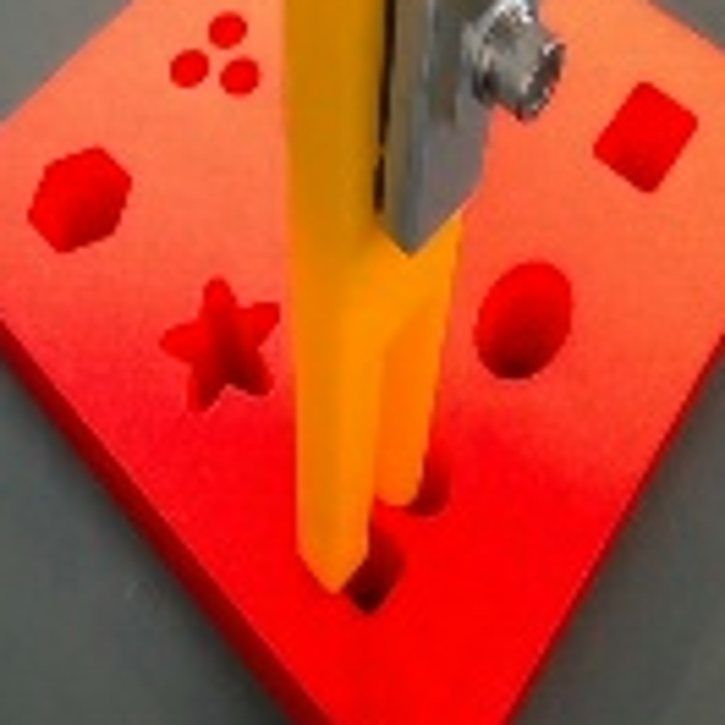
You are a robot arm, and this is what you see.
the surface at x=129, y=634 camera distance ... 28.3 centimeters.
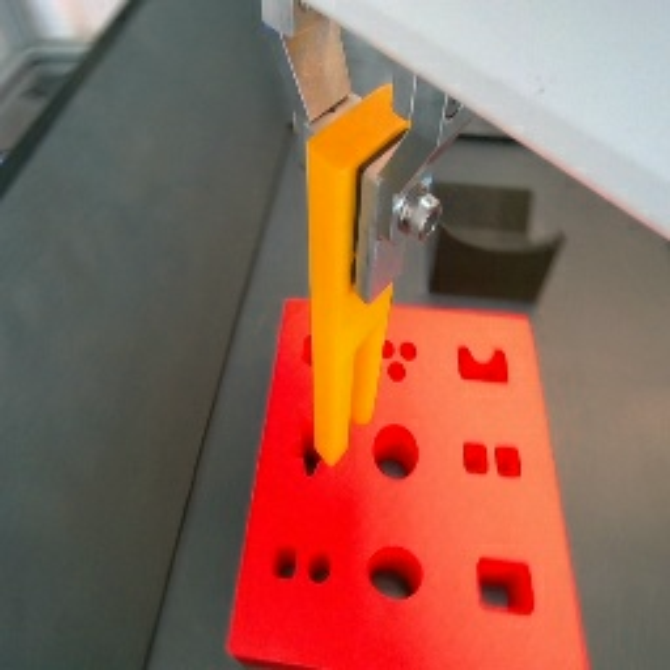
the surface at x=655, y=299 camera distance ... 44.7 centimeters.
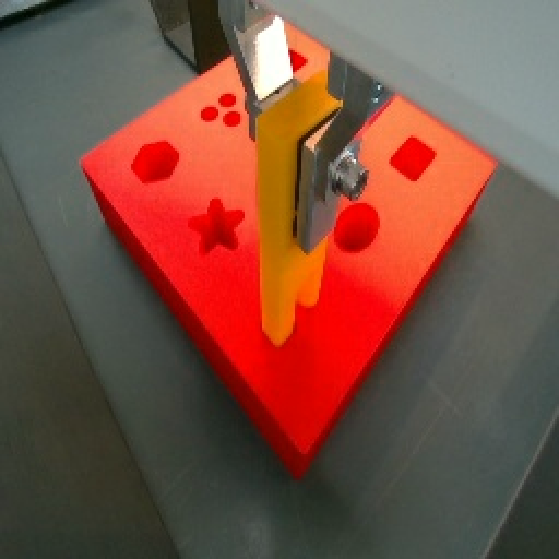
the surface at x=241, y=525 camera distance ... 20.3 centimeters.
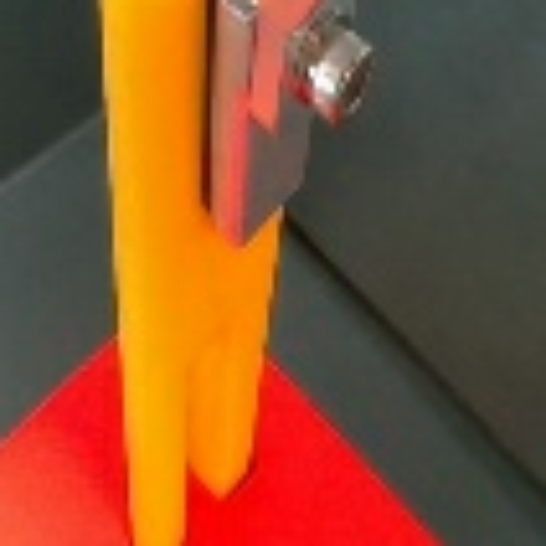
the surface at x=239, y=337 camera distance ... 18.9 centimeters.
